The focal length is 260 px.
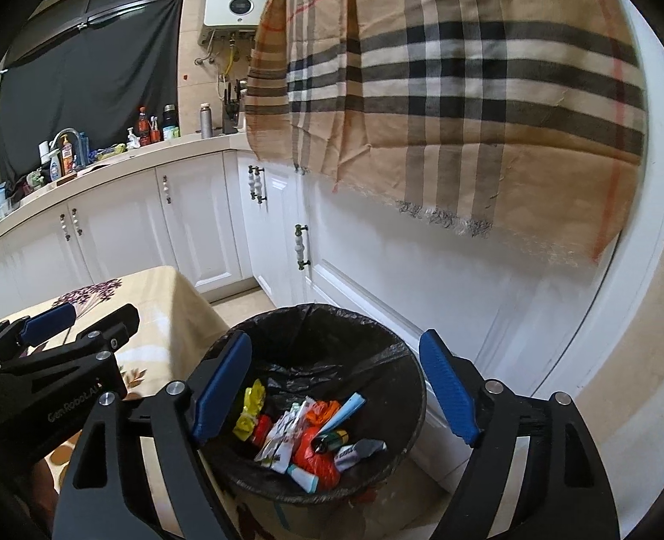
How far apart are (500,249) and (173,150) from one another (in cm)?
106.4

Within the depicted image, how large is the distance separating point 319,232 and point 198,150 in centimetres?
70.0

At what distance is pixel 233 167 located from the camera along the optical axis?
997mm

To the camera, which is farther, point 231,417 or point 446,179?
point 231,417

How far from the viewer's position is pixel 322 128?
33.7cm

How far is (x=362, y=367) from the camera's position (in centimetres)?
33.0

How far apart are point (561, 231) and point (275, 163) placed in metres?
0.665

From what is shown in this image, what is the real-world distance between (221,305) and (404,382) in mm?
1137

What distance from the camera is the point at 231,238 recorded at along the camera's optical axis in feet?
3.748

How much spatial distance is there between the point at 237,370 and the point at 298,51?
0.475 metres

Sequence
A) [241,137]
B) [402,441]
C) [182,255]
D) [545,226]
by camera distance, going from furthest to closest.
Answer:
[182,255], [241,137], [402,441], [545,226]

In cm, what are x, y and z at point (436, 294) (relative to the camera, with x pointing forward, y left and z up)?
(34.0, -14.2, -3.4)

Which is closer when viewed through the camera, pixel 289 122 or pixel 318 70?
pixel 318 70

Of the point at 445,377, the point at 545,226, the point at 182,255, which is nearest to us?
the point at 445,377

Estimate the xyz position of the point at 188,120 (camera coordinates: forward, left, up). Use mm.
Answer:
(1188, 841, 866)

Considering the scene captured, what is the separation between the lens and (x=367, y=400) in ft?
1.013

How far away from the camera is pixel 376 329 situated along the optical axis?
0.344 meters

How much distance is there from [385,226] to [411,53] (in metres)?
0.250

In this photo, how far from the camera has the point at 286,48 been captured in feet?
1.255

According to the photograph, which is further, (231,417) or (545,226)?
(231,417)

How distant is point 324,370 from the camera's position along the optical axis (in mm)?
389

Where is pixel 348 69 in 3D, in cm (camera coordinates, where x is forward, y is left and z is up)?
(25.1, -1.9, 24.1)

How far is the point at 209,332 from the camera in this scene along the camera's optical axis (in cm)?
38.8
